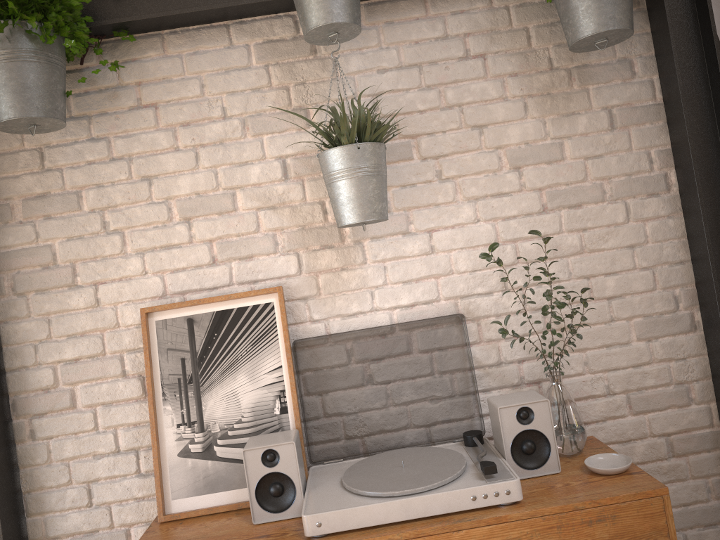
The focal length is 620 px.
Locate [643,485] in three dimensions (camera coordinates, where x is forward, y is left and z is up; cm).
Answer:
(143, -65, -55)

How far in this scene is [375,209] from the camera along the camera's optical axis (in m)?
1.63

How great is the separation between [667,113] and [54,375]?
1.98 m

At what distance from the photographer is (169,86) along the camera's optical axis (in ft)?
6.11

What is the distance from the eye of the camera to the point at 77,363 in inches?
71.9

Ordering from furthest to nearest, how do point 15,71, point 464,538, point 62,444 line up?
point 62,444 → point 15,71 → point 464,538

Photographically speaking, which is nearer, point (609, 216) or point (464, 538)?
point (464, 538)

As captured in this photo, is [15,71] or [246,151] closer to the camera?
[15,71]

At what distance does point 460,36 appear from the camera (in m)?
1.89

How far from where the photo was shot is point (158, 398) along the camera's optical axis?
175cm

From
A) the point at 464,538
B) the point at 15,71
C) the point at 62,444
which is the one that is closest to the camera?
the point at 464,538

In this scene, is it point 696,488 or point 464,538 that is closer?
point 464,538

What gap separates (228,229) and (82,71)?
0.64 m

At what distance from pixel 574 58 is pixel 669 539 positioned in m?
1.33

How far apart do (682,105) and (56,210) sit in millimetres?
1854

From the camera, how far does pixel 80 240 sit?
1.84m

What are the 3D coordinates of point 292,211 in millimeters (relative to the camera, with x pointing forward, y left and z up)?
(1858, 200, 94)

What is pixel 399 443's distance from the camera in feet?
5.91

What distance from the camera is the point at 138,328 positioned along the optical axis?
1.83 m

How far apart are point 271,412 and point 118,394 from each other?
1.54 feet

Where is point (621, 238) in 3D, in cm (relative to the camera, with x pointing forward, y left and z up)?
(188, -79, 1)

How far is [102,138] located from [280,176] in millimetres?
541

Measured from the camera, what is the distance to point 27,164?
72.6 inches
